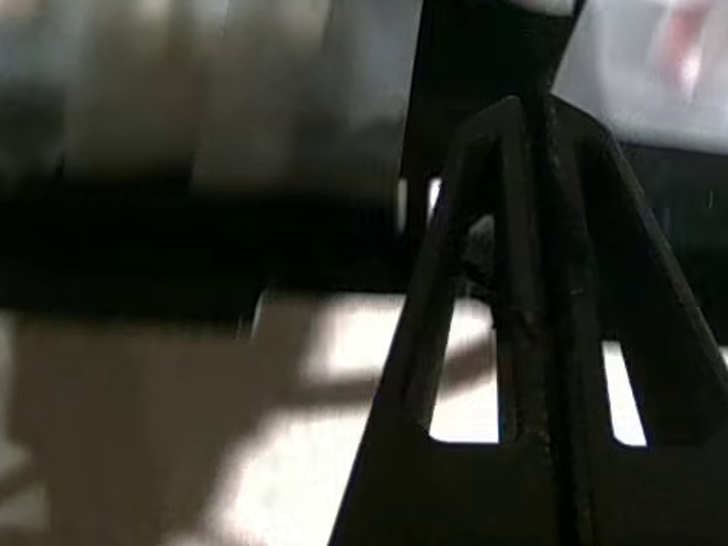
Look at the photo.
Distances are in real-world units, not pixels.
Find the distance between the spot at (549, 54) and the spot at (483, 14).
1.6 cm
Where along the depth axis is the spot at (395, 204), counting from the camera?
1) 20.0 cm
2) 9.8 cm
1)
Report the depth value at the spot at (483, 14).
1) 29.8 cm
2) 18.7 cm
2)
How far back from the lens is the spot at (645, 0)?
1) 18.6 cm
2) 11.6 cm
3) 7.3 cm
1)
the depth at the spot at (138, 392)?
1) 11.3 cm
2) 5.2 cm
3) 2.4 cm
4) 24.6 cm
4)
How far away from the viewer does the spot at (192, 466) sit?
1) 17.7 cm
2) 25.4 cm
2)
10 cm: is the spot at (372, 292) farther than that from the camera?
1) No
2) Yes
2)
